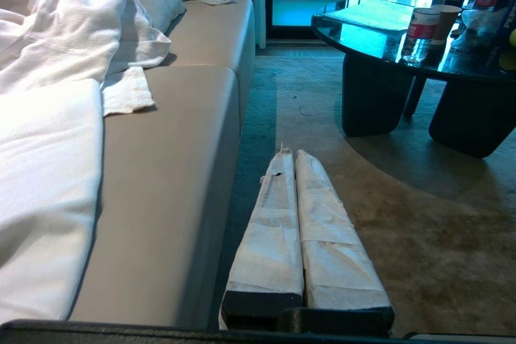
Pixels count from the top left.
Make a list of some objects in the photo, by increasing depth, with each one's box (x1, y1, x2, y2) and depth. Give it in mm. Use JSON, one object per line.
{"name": "beige leather sofa", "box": [70, 0, 255, 328], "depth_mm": 492}
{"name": "clear plastic water bottle", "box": [401, 8, 441, 63], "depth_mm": 774}
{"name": "paper cup", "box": [431, 5, 461, 45], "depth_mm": 889}

